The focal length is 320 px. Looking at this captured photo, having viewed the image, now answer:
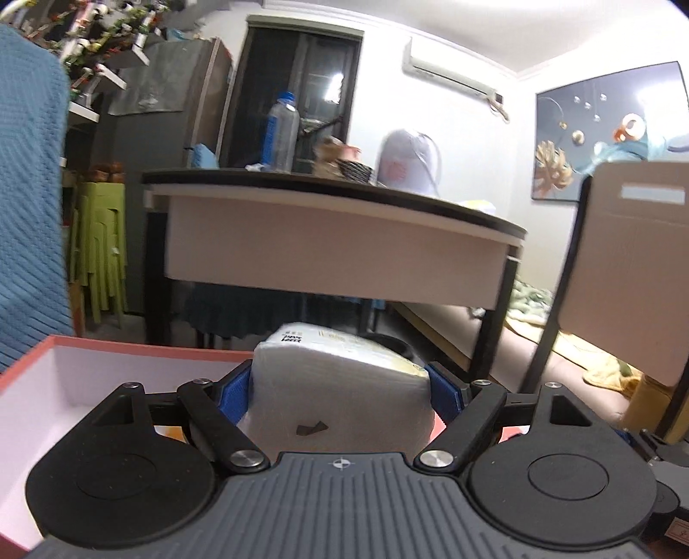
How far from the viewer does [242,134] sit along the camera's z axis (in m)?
2.115

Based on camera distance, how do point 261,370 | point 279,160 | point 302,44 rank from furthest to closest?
point 302,44 → point 279,160 → point 261,370

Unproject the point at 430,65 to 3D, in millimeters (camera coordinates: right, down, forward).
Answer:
(692, -1743, 2010)

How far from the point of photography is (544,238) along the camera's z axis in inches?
82.36

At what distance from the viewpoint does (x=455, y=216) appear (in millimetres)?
483

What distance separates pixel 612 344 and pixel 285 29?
9.051 ft

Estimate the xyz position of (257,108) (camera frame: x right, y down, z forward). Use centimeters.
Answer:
(-62.6, -134.4, 207.6)

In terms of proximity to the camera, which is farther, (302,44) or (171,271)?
(302,44)

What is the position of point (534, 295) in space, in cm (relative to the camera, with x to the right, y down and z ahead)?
(95.4, 3.1, 139.6)

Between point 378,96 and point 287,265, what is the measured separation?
85.39 inches

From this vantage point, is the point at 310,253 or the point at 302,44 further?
the point at 302,44

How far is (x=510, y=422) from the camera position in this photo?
0.091m

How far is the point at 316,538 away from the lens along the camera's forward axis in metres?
0.040

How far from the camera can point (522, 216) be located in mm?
2319

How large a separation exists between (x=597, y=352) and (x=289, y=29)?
280.0 centimetres

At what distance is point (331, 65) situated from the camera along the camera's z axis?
6.861ft

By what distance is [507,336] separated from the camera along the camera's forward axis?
110.9 cm

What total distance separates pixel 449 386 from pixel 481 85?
2.899m

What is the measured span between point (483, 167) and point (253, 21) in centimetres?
221.6

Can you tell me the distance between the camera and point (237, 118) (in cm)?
207.0

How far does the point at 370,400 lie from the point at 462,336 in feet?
4.500

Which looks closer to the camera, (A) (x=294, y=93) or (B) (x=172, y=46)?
(B) (x=172, y=46)

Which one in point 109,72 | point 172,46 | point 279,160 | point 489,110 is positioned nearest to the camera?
point 279,160
